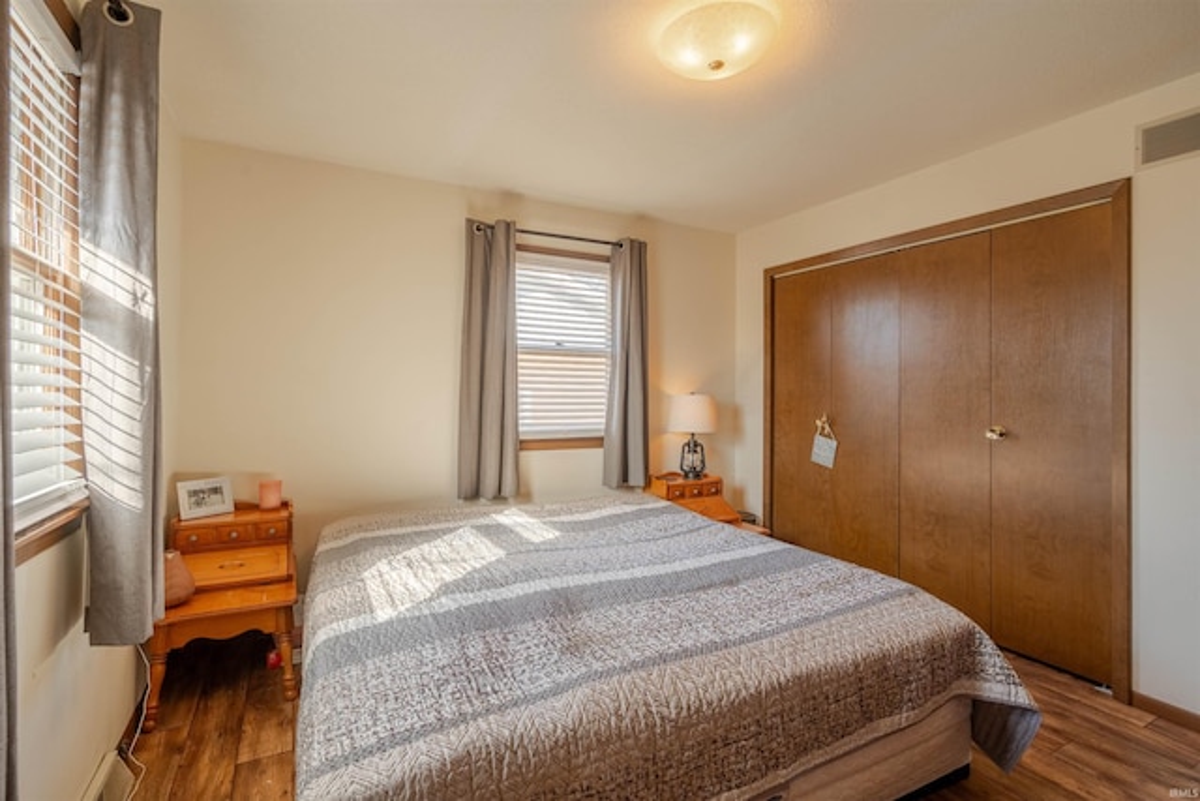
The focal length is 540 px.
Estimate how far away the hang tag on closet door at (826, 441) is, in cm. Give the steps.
Edge pixels: (827, 416), (819, 466)
Actual size ≈ 32.4 cm
Size in pixels = √((827 − 819)² + (466 − 416)²) = 51 px
Depth = focal length × actual size / size in pixels = 540 × 32.4 / 51 = 343.1 cm
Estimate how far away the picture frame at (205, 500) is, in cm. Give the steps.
Edge pixels: (177, 501), (232, 494)
Actual size ≈ 25.5 cm
Size in pixels = √((232 − 177)² + (501 − 494)²) = 55 px
Depth = focal length × actual size / size in pixels = 540 × 25.5 / 55 = 250.4 cm
